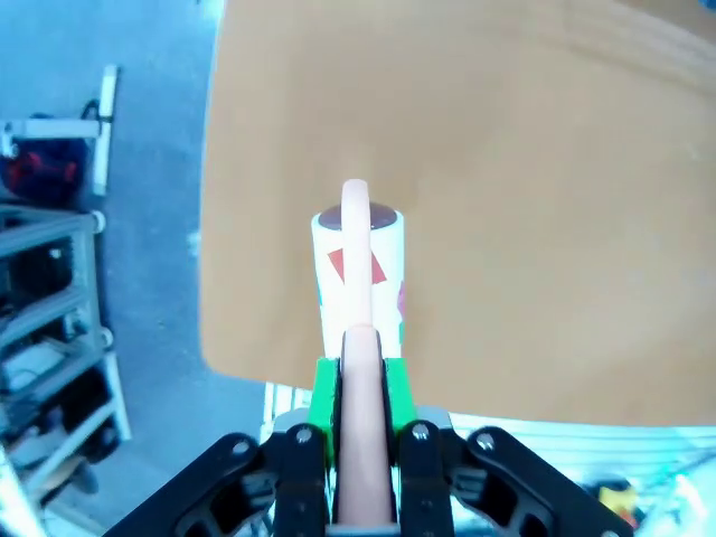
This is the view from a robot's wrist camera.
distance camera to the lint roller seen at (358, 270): 15.2 cm
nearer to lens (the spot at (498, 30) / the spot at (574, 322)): The spot at (498, 30)
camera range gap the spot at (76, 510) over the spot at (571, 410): 139.8 cm
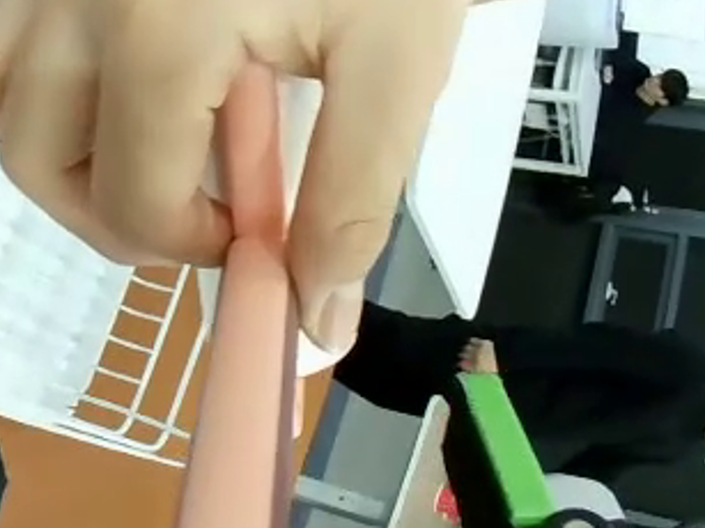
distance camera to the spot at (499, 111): 162.9 cm
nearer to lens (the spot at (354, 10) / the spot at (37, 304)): The spot at (354, 10)
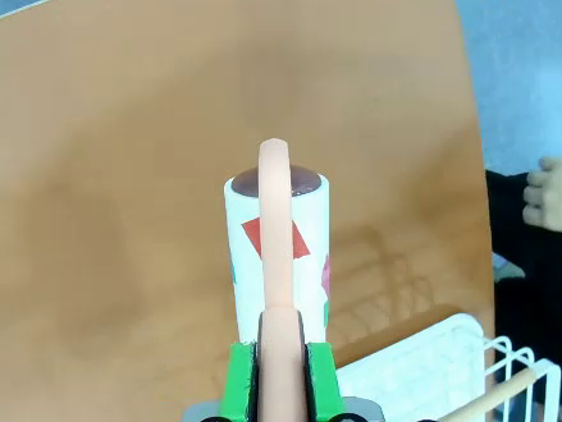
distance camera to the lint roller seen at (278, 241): 15.6 cm
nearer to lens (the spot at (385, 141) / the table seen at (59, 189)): The table seen at (59, 189)
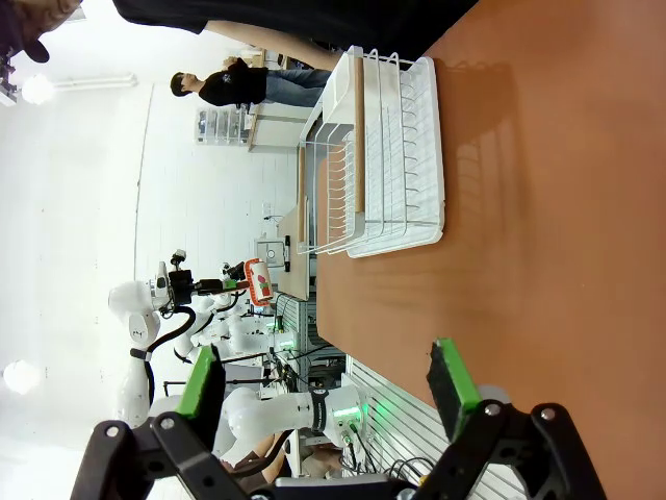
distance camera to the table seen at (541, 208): 37.4 cm
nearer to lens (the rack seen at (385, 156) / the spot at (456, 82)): The spot at (456, 82)
